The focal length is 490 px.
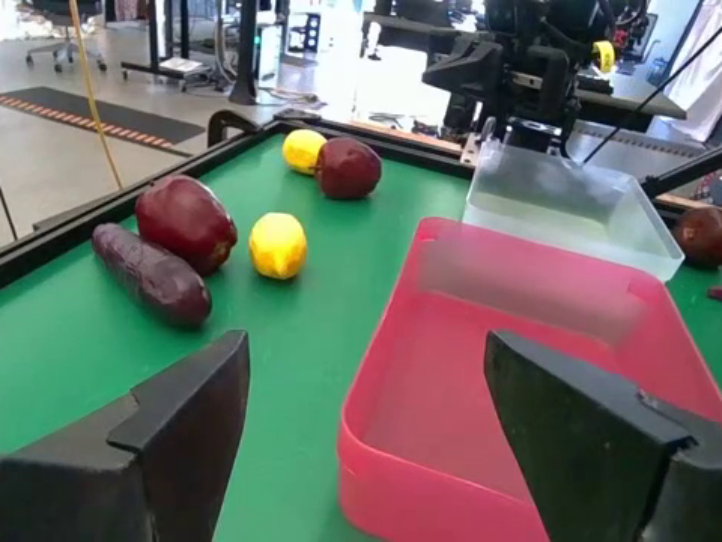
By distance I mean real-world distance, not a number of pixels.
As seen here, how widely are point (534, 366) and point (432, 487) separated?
132 millimetres

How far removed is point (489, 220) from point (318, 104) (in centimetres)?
408.4

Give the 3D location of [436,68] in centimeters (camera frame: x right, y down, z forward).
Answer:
(7.8, -20.9, 51.1)

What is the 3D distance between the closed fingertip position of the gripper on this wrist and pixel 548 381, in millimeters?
39

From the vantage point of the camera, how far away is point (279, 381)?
1.034 ft

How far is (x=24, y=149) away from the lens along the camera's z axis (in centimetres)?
262.8

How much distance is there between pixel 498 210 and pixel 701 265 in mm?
232

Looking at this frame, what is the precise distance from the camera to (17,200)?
2.120m

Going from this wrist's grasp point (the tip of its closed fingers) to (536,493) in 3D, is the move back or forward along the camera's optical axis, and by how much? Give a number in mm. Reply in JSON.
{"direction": "back", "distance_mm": 20}

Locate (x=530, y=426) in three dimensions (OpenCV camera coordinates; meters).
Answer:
(0.031, 0.028, 0.090)

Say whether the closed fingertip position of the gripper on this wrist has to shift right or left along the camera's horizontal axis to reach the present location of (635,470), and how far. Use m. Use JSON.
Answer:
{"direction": "right", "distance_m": 0.034}

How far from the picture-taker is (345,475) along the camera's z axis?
21.9cm

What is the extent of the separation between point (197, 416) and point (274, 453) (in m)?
0.211

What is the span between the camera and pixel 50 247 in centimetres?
38.0

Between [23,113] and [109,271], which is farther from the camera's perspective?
[23,113]

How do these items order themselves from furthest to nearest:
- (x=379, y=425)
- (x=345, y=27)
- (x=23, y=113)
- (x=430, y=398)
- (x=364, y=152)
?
1. (x=345, y=27)
2. (x=23, y=113)
3. (x=364, y=152)
4. (x=430, y=398)
5. (x=379, y=425)

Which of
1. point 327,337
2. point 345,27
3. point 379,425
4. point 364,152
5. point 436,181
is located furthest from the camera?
point 345,27

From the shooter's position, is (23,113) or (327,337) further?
(23,113)

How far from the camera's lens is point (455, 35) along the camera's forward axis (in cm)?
55.6

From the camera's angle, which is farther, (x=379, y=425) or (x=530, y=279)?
(x=530, y=279)

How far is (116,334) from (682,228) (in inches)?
23.65

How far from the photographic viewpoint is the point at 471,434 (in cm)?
30.5

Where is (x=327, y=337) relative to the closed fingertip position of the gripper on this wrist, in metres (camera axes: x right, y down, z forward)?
(-0.027, 0.029, 0.252)

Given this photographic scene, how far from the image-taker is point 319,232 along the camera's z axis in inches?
19.76

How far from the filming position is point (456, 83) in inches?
20.46

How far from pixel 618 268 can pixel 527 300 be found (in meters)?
0.072

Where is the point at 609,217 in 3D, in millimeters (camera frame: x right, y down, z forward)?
(315, -68, 642)
